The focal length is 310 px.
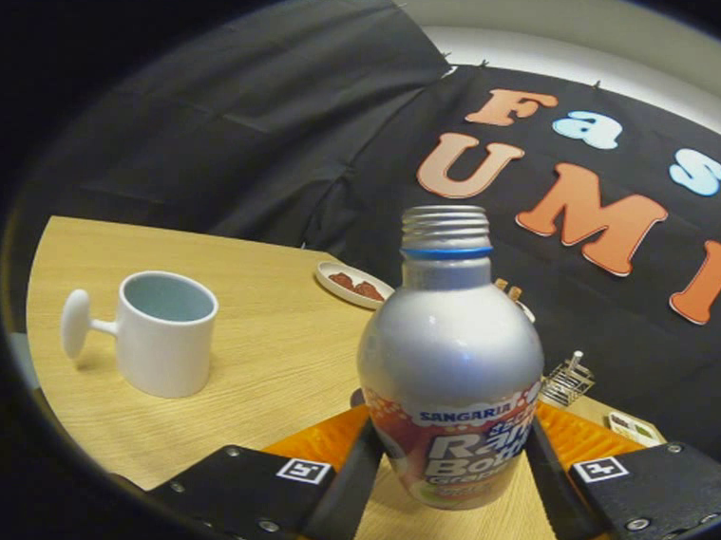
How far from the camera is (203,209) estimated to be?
805 mm

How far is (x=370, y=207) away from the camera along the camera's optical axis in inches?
41.06

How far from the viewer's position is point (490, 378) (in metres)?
0.076

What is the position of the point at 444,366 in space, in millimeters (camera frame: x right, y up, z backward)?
(22, -30, -79)

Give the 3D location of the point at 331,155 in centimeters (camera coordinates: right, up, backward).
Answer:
(-11.4, 41.6, -93.3)

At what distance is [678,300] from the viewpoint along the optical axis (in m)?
0.483

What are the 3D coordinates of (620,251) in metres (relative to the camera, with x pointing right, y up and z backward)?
(0.663, 0.076, -0.600)

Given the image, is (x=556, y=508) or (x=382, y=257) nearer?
(x=556, y=508)

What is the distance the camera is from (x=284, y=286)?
528 mm

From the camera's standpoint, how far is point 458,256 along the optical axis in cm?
8.7

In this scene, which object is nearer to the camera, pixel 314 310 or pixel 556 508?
pixel 556 508

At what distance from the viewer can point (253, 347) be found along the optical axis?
34.2 centimetres

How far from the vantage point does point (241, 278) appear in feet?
1.606

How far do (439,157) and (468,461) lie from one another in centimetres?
100.1

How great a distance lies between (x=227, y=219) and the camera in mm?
890

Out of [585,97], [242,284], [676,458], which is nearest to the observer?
[676,458]

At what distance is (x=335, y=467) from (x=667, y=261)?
90.9 centimetres

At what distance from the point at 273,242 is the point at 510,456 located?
3.277 feet

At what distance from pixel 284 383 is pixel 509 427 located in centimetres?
27.5

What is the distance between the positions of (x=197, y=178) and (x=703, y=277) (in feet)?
4.587

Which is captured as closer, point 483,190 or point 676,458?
point 676,458

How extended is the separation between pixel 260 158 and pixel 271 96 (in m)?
0.211

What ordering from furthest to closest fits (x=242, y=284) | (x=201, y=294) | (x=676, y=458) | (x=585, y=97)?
(x=585, y=97)
(x=242, y=284)
(x=201, y=294)
(x=676, y=458)
